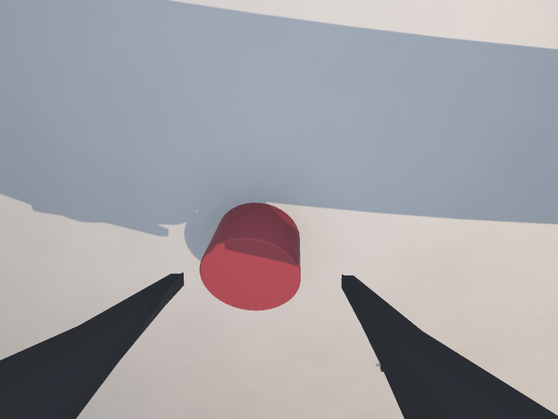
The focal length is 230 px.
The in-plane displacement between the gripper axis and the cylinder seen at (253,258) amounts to 0.4cm to the left and 1.0cm up.
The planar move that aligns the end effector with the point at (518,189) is 14.0cm to the right and 4.4cm up.
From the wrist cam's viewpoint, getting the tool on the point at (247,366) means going down.
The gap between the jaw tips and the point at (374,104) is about 10.1cm.
